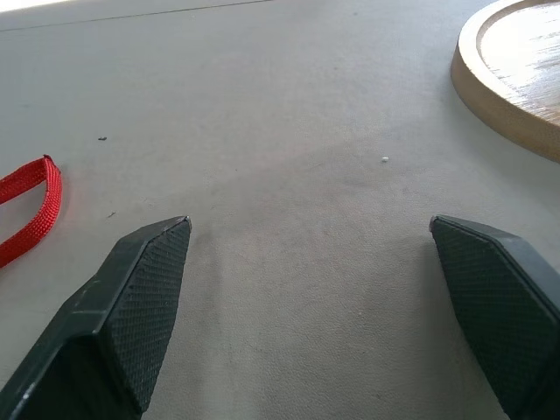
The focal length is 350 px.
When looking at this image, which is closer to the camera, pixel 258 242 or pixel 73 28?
pixel 258 242

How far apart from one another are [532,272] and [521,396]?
2.3 centimetres

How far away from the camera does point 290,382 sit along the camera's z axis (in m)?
0.08

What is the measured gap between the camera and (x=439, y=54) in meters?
0.17

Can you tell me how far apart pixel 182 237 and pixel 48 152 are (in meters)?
0.10

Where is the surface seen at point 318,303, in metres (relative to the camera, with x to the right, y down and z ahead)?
(0.011, 0.026, 0.096)

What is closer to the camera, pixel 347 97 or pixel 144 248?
pixel 144 248

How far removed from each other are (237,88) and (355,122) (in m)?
0.06

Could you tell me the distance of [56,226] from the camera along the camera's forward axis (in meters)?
0.12

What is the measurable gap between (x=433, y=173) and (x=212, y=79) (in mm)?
119

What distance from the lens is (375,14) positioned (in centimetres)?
20.8

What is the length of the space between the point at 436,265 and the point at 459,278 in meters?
0.02

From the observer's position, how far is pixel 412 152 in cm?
13.1

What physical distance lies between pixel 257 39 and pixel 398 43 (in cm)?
7.9

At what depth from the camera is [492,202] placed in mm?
113

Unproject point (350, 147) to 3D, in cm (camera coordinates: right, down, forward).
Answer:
(2.8, -2.5, 13.5)

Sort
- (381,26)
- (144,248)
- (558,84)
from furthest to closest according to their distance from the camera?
1. (381,26)
2. (558,84)
3. (144,248)

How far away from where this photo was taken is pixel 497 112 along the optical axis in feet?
0.43

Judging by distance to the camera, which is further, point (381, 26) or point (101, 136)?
point (381, 26)

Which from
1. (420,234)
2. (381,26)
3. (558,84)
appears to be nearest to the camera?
(420,234)

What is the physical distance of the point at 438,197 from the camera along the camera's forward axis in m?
0.12

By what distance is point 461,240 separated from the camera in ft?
0.27

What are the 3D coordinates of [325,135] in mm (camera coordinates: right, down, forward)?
(18, -31, 141)
